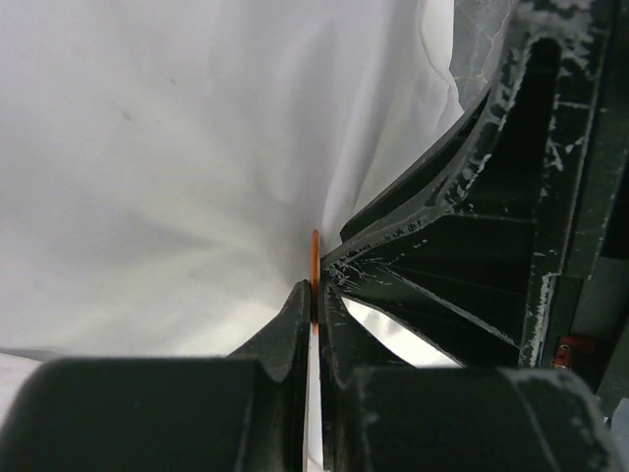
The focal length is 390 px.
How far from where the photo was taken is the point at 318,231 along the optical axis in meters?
0.17

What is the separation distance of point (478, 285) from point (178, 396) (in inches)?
3.53

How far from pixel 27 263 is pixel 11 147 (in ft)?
0.13

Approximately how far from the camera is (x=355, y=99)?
0.16 metres

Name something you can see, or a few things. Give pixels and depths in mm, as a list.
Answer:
- cloth (147, 148): 139 mm
- brooch (314, 254): 154 mm

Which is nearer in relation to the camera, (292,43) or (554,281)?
(554,281)

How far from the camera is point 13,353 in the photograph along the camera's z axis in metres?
0.14

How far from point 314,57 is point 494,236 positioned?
0.10 meters

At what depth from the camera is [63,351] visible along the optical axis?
0.479ft

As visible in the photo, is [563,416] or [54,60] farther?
[54,60]

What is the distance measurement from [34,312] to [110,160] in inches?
2.45

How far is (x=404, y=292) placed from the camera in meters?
0.13

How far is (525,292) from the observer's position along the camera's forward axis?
9.3cm

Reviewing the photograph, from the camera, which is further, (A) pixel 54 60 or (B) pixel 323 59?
(B) pixel 323 59

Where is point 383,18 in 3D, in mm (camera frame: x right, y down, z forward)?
(25, -87, 152)

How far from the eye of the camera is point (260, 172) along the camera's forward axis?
15.6 centimetres

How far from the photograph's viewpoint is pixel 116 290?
0.486 feet

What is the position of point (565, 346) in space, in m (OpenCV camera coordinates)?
(0.058, 0.026, 0.090)
